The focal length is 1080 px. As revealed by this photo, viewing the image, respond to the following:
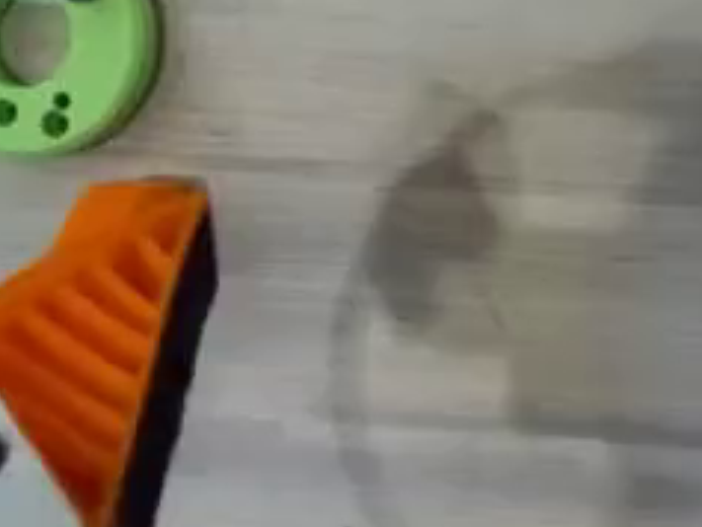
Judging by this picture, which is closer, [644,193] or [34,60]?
[644,193]

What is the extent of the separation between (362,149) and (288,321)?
70mm

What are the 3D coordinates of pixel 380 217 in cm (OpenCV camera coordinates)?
(1.1, -1.7, 40.3)

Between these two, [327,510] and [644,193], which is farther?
[327,510]

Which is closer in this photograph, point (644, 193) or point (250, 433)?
point (644, 193)

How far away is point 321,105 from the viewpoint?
1.317ft

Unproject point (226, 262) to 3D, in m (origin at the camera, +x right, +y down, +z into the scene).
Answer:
(-0.046, -0.001, 0.413)

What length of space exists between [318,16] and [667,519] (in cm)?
22.6

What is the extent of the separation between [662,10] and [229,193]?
173 mm

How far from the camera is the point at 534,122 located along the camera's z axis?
0.390 metres

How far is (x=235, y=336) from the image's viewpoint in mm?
416

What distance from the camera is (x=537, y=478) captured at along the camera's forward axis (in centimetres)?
40.4

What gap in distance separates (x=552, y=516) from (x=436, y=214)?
0.393 ft

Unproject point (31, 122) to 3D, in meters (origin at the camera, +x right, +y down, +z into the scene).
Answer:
(-0.114, -0.051, 0.398)

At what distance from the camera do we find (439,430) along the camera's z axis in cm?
40.8

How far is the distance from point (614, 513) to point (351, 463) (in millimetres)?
99

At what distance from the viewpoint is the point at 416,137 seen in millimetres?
397

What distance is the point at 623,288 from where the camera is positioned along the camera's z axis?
0.392 m

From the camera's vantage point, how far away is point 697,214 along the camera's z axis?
15.14 inches

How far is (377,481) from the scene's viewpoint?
41.3 centimetres

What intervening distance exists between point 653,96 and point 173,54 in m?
0.178
